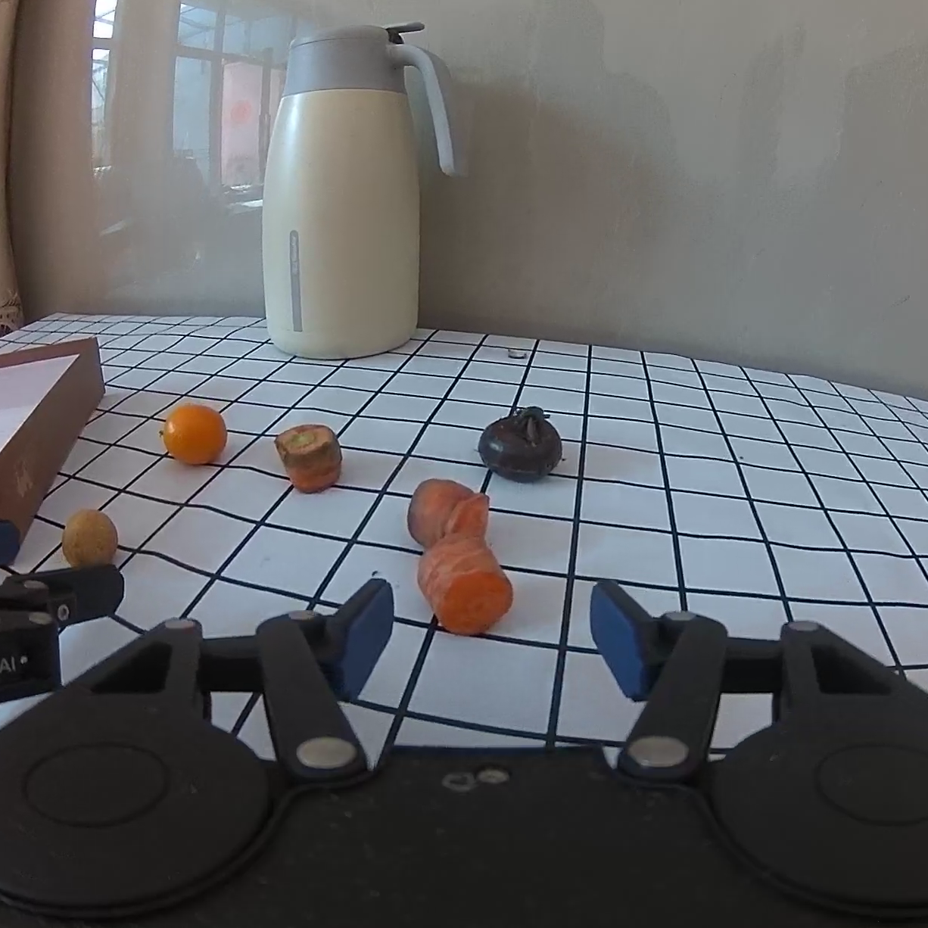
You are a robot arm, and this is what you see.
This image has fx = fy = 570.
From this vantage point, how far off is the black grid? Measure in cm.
Approximately 29.1 centimeters
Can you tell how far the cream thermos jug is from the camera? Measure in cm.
Approximately 37.6 centimeters
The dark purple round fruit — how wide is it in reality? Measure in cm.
Approximately 4.0 centimeters
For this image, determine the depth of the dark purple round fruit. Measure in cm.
Approximately 28.5 centimeters
